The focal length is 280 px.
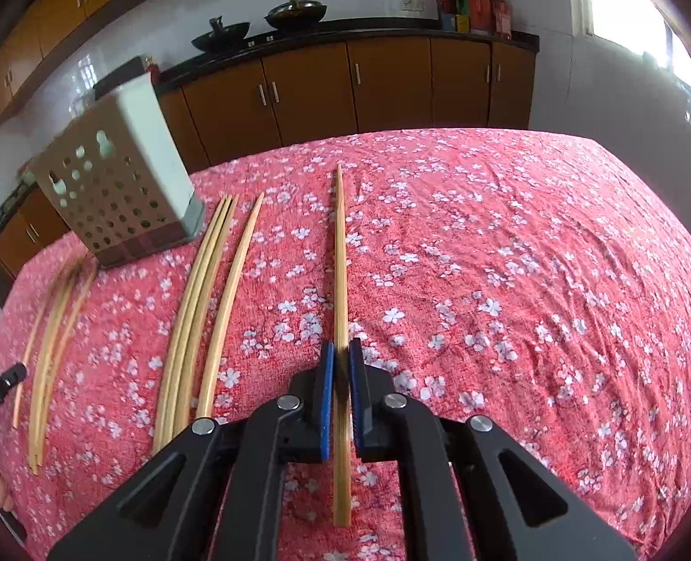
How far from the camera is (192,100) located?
2.951ft

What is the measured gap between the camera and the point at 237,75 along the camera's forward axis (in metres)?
0.881

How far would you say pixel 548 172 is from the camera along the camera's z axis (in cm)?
22.8

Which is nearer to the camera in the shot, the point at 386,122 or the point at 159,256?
the point at 159,256

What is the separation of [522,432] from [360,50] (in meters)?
1.357

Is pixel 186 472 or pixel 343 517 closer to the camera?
pixel 186 472

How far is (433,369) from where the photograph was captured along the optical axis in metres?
0.121

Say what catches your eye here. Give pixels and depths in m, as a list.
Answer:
- holder (117, 197): 0.155 m

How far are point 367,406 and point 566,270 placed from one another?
6.59 inches

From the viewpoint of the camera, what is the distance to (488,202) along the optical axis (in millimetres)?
198

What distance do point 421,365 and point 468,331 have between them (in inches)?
1.27

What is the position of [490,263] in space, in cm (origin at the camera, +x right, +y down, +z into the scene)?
(9.1, -1.1, 15.7)

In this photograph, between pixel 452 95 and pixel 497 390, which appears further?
pixel 452 95

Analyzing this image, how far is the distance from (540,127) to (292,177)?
5.927ft

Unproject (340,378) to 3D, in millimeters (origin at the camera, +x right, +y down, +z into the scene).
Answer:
(-2, 42, 113)

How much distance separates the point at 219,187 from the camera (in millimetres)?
258

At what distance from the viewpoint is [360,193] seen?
0.217m

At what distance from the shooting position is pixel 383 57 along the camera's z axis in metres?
0.947
